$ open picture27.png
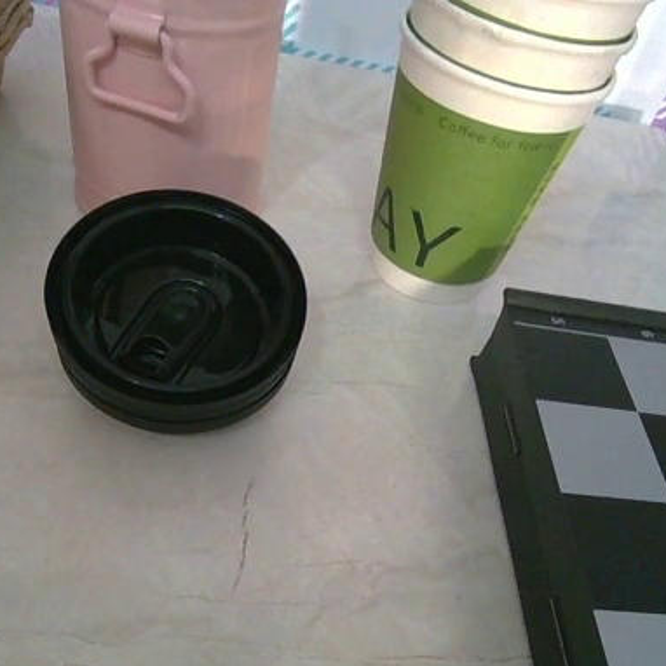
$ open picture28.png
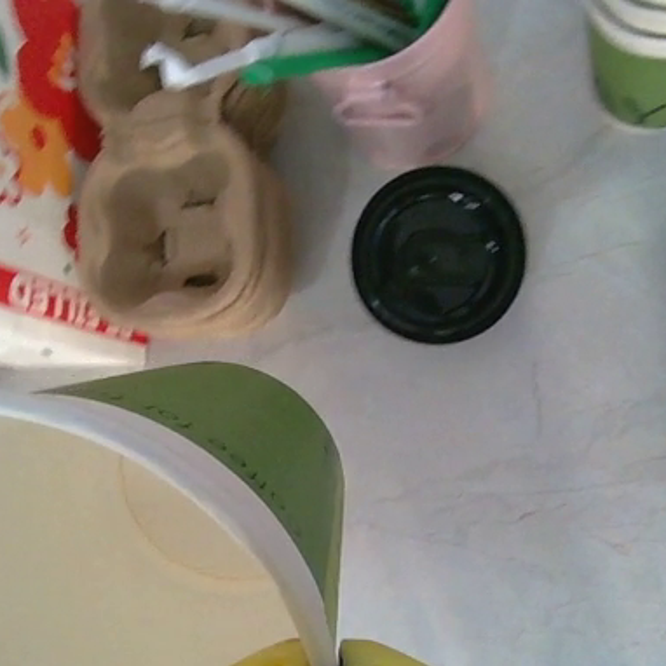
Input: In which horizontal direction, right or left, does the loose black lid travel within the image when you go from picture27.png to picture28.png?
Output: Right
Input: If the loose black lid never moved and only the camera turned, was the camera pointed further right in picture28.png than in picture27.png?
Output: No
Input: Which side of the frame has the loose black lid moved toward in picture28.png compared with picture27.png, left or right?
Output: Right
